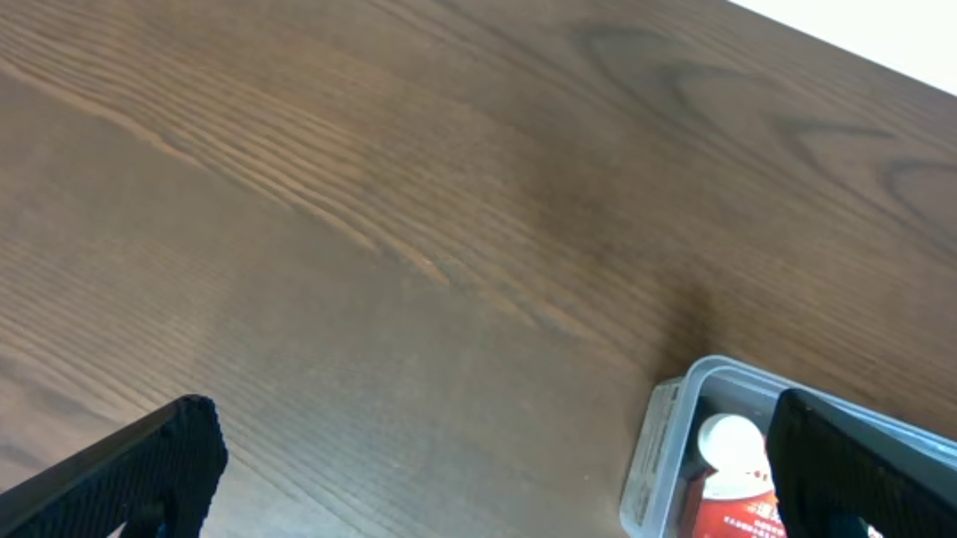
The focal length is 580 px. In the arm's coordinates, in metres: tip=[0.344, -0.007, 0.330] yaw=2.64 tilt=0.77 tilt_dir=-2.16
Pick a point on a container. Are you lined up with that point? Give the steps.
Container: pixel (723, 386)
Spot straight below the gripper: (443, 407)
Gap right in the image ≈ 0.168 m
Gap up in the image ≈ 0.014 m
Image right, in the arm's axes = (cos(yaw), sin(yaw)) = (cos(2.64), sin(2.64)) = (-0.877, 0.481)
Image up, in the arm's axes = (-sin(yaw), cos(yaw)) = (-0.481, -0.877)
Move = gap right × image right + gap up × image up = 0.168 × (-0.877, 0.481) + 0.014 × (-0.481, -0.877) = (-0.154, 0.069) m
New position = tip + move = (0.344, -0.007) + (-0.154, 0.069) = (0.190, 0.062) m
Distance to move = √((-0.154)² + 0.069²) = 0.169 m
Lined up (within 0.02 m)? 0.169 ≥ 0.02, so no
